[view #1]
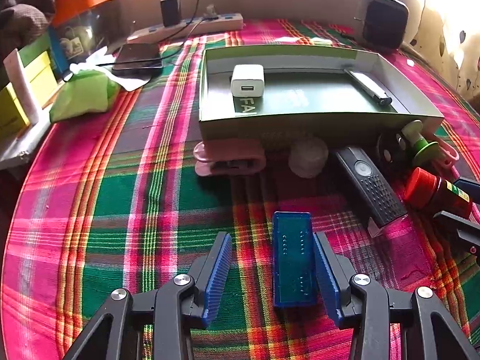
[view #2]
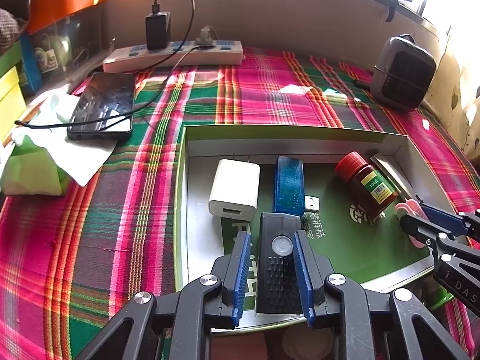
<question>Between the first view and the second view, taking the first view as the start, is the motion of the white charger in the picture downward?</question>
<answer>yes</answer>
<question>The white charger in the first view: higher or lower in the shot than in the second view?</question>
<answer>higher</answer>
